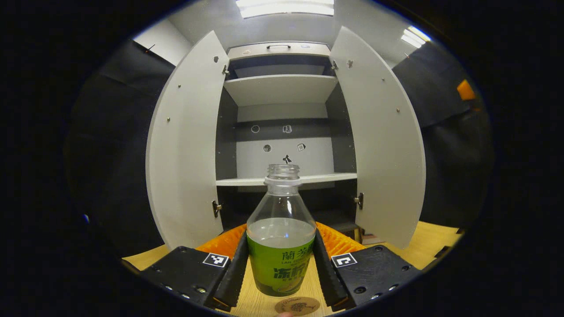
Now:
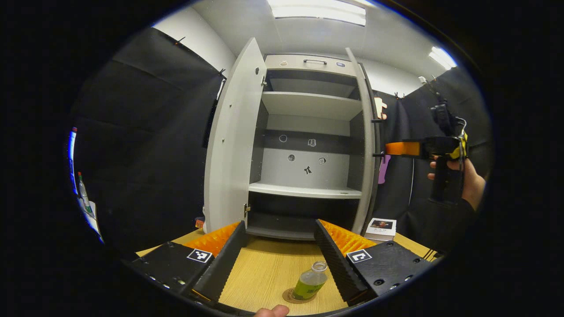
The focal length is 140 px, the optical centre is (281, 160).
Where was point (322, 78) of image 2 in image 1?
[288, 61]
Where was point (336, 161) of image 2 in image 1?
[317, 146]
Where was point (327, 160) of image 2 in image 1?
[306, 145]
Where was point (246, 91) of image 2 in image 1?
[203, 78]
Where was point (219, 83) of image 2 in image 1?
hidden
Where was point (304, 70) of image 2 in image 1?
[267, 55]
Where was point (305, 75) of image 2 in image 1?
[270, 60]
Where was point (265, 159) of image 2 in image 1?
[239, 153]
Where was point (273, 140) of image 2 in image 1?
[245, 132]
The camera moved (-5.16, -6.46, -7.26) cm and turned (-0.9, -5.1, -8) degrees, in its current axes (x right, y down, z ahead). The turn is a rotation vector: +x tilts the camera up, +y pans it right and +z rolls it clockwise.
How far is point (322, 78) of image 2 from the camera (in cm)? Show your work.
Same point in image 1: (288, 61)
Lens distortion: too large to triangulate
Depth by eye ≈ 55.8 cm
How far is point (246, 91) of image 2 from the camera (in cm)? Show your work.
Same point in image 1: (203, 78)
Lens distortion: too large to triangulate
Depth by eye ≈ 36.4 cm
